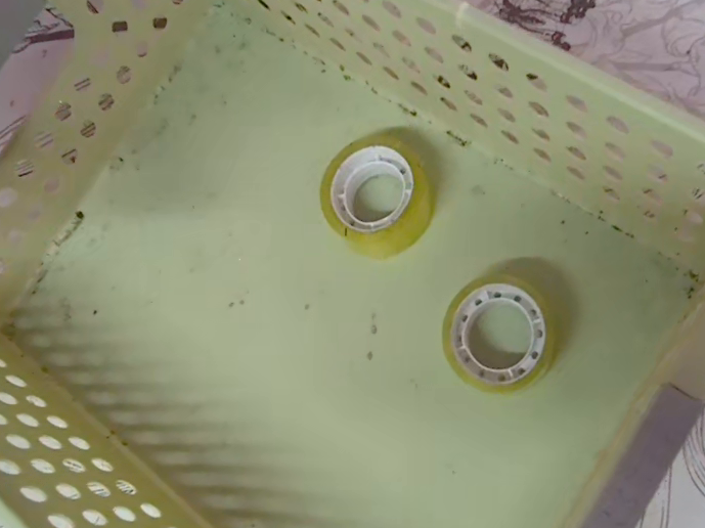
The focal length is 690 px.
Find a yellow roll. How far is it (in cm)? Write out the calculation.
Position in the image: (369, 158)
Edge pixels: (345, 148), (407, 247)
Size in pixels = √((407 - 345)² + (247 - 148)²) = 117 px
Physical size ≈ 4.8 cm
Distance = focal length × physical size / size in pixels = 690 × 4.8 / 117 = 28.3 cm
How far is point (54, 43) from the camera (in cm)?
37.7
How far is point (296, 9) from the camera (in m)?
0.300
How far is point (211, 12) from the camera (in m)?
0.349
